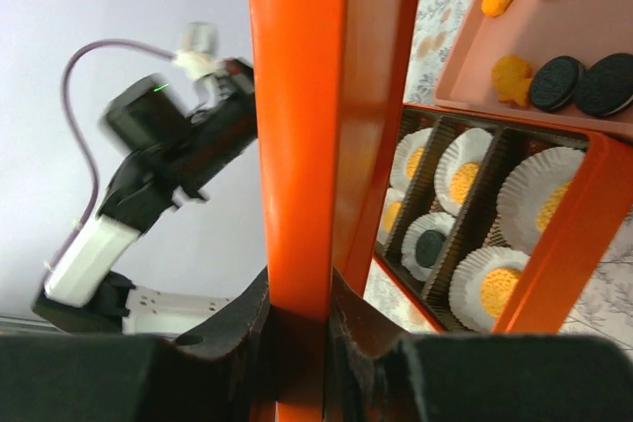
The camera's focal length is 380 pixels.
<question>width of the orange cookie seen at column 509, row 74 in centimetres?</question>
<answer>3.9 centimeters</answer>
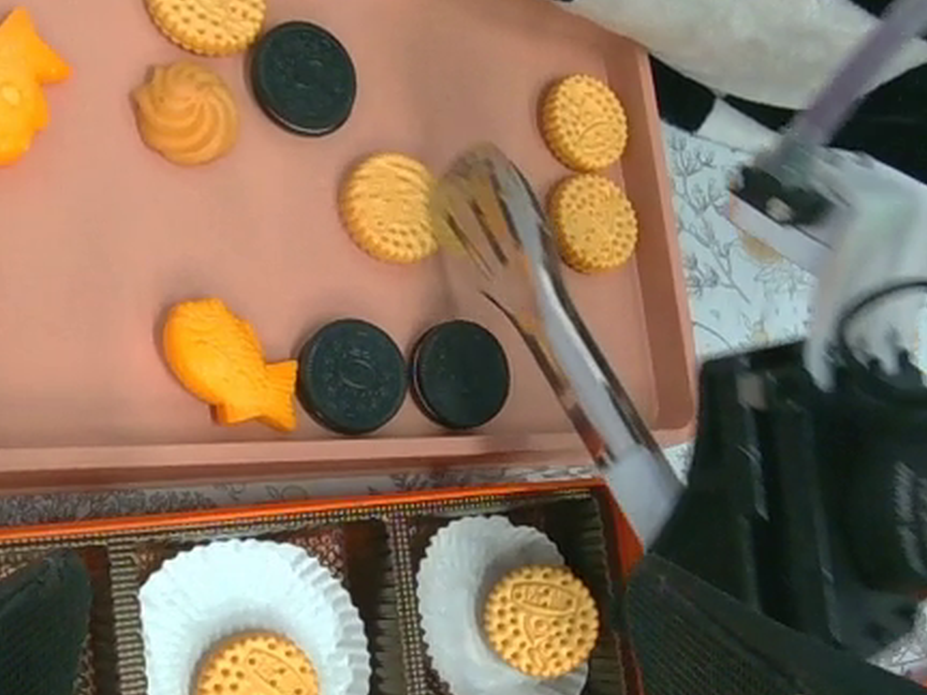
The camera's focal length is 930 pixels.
<question>width of the black cookie seen at column 303, row 69 in centimetres?</question>
<answer>4.6 centimeters</answer>
